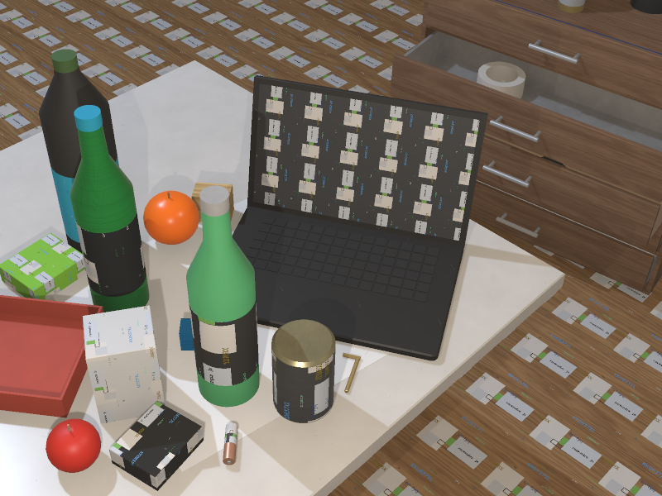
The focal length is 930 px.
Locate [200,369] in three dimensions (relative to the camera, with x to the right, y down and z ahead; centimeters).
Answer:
(-15.5, 14.4, 110.2)

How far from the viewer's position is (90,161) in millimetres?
1089

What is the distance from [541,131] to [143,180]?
0.946 metres

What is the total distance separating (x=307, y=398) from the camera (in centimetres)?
107.8

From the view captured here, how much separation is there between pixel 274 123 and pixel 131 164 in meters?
0.290

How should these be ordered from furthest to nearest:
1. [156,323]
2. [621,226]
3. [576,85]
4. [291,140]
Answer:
[576,85] → [621,226] → [291,140] → [156,323]

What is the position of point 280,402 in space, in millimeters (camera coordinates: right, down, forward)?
(-60, 183, 1100)

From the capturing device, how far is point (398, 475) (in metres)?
1.877

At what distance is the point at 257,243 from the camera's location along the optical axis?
133.2 centimetres

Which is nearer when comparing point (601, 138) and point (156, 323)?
point (156, 323)

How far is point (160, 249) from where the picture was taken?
1338 millimetres

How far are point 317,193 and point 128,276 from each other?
1.027ft

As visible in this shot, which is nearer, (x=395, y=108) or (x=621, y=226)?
(x=395, y=108)

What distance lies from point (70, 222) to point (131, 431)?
341mm

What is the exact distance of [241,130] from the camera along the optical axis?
1563 mm

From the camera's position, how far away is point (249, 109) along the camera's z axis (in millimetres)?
1610

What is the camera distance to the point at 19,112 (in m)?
2.808

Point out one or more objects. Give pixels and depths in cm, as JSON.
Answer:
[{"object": "hex key", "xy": [353, 369], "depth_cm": 117.1}, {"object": "box", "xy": [156, 445], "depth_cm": 105.1}, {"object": "can", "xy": [303, 370], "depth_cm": 104.4}, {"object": "battery", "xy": [230, 444], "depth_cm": 107.1}]
